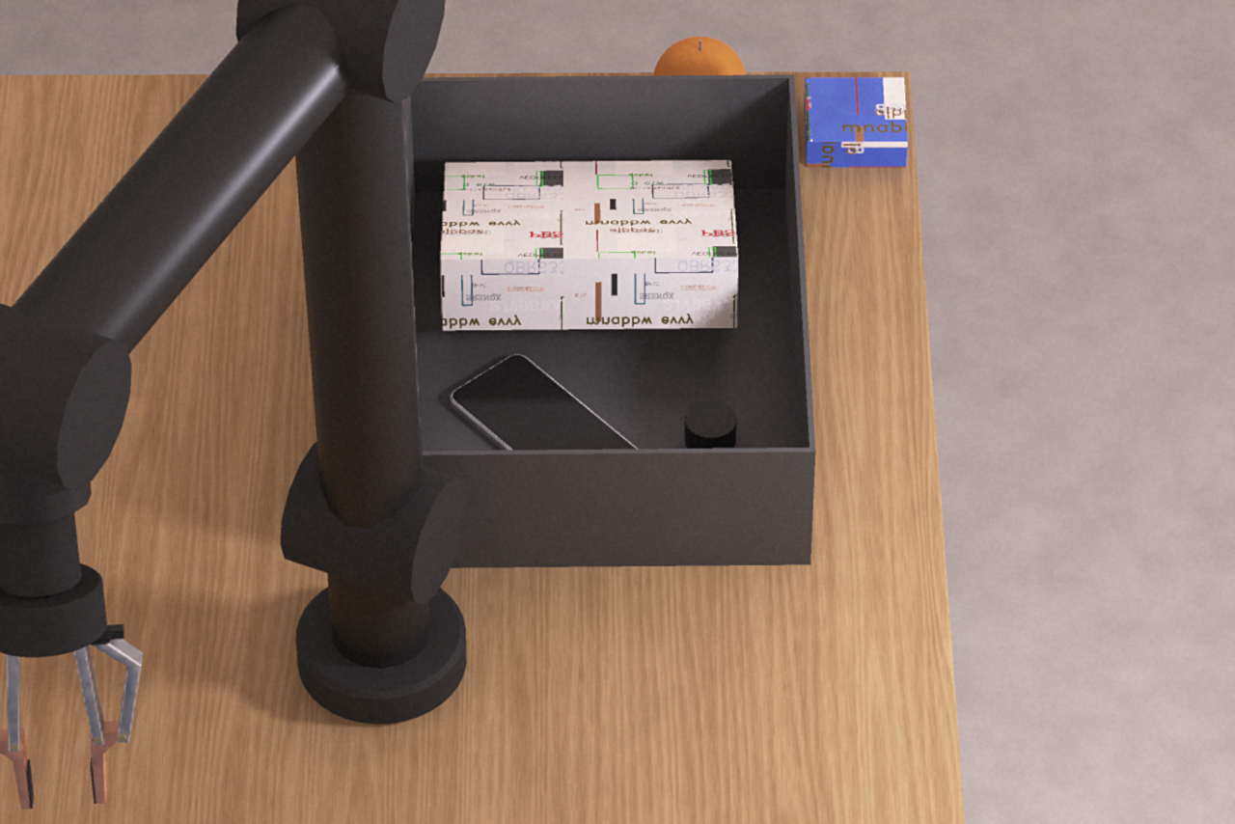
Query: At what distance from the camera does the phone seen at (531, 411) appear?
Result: roughly 347 centimetres
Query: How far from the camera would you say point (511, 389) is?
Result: roughly 349 centimetres
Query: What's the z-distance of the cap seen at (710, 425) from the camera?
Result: roughly 344 centimetres
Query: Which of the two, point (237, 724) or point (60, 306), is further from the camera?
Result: point (237, 724)
